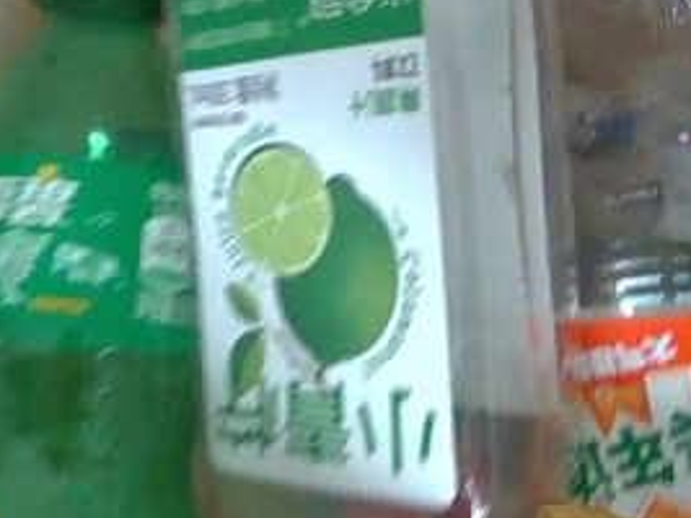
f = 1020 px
Estimate depth: the upside-down lime-label bottle at <342, 301>. (Unit: centimeters) Leave out the unit.
17.4
Next, the distance between the upside-down lime-label bottle at <342, 301> and point <565, 3>. (Unit: centimeters) Leave out the unit.
8.1
Between point <60, 278> and point <319, 143>, what's the distance, in centimeters? Leave out the unit.
5.4
